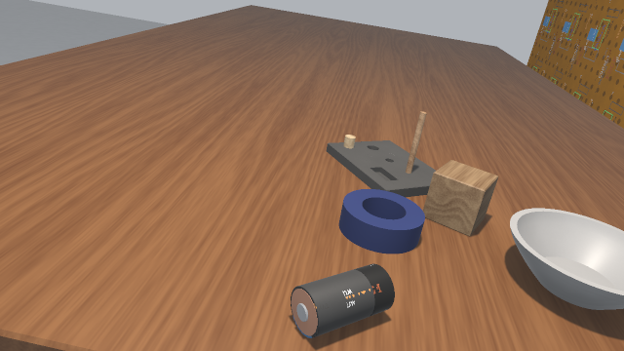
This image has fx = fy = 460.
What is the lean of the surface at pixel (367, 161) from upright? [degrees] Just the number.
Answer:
90
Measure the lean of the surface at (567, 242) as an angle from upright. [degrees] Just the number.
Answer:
43
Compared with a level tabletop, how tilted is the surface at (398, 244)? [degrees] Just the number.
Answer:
90
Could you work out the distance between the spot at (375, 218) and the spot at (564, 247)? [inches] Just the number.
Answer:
5.6
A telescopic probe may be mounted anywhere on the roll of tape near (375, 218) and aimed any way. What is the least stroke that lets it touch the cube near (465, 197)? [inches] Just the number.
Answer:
0.8
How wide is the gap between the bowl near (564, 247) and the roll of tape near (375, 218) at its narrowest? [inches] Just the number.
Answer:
2.2
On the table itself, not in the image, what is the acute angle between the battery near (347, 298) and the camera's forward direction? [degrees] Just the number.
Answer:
53
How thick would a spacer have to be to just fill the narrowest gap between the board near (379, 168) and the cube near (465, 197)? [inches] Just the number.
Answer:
0.5
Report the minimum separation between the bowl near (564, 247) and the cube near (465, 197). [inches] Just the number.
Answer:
0.9
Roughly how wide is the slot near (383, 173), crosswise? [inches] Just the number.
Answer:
0.5
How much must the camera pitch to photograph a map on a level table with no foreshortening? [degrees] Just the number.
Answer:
66
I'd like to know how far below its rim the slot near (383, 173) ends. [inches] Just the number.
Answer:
0.2
